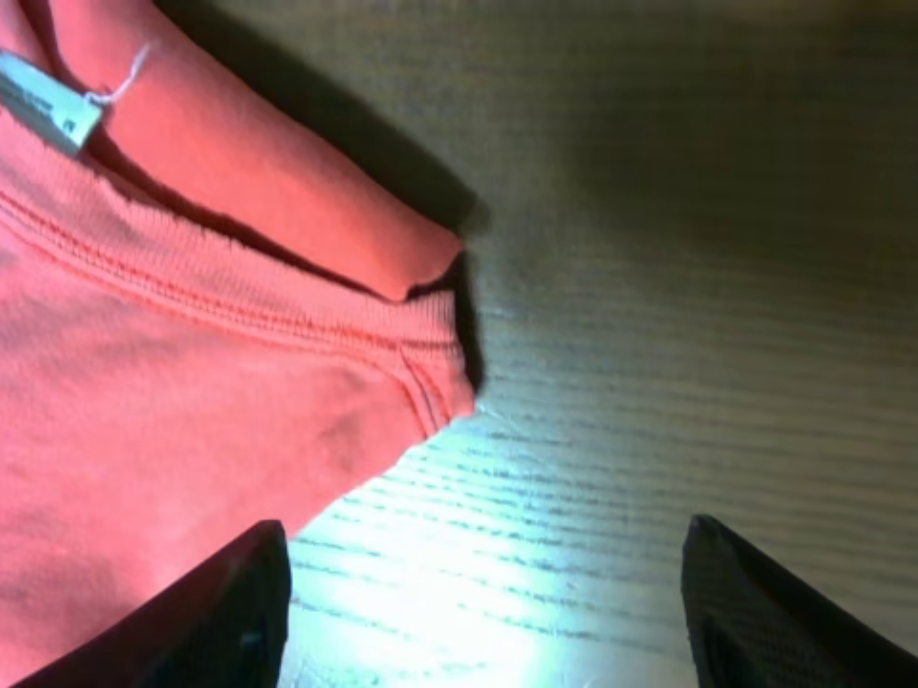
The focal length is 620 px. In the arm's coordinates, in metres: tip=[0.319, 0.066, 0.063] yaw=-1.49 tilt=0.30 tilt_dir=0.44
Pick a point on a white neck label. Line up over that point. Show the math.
White neck label: at (41, 100)
Where the gripper would land: (512, 430)
Offset right in the image ~ -0.116 m
Offset up in the image ~ 0.085 m
Image right, in the arm's axes = (cos(yaw), sin(yaw)) = (cos(-1.49), sin(-1.49)) = (0.081, -0.997)
Image up, in the arm's axes = (-sin(yaw), cos(yaw)) = (0.997, 0.081)
Move = offset right * image right + offset up * image up = -0.116 * (0.081, -0.997) + 0.085 * (0.997, 0.081) = (0.075, 0.123) m
Goal = tip + move = (0.319, 0.066) + (0.075, 0.123) = (0.394, 0.189) m
Distance to move = sqrt(0.075**2 + 0.123**2) = 0.144 m
Lined up before moving (within 0.02 m)? 0.144 >= 0.02, so no
